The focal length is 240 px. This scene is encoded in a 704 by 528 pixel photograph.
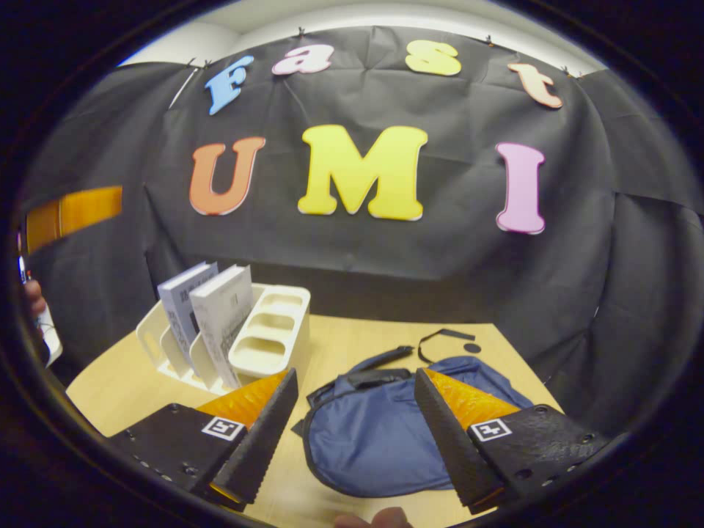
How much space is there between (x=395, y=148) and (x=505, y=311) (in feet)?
2.207

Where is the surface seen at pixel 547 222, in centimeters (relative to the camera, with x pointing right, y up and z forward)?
(58.2, 16.1, 54.2)

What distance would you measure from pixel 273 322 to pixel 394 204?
468mm

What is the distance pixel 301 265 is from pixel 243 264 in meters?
0.222

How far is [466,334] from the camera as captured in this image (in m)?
0.662

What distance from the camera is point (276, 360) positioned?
35.7 centimetres

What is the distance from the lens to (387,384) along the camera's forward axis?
16.20 inches

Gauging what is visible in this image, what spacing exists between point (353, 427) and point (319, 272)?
0.507 m

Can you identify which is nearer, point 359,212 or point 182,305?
point 182,305

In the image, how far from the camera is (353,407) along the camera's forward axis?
1.197 feet

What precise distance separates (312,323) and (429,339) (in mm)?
372

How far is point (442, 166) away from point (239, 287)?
61.7 centimetres

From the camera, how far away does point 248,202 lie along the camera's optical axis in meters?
0.729

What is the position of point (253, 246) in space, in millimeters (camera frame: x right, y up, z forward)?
(-327, 71, 758)

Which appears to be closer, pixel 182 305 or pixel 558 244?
pixel 182 305

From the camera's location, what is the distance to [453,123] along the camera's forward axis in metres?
0.559

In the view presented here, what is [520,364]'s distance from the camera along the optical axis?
51.4 cm

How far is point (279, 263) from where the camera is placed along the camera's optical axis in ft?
2.465

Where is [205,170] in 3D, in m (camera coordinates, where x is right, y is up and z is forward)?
(-0.528, 0.403, 0.705)

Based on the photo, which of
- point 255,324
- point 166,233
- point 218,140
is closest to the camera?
point 255,324

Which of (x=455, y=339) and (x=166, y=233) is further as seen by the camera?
(x=166, y=233)

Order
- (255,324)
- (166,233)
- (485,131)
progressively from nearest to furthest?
(255,324)
(485,131)
(166,233)

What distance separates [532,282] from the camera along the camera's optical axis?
60.9cm
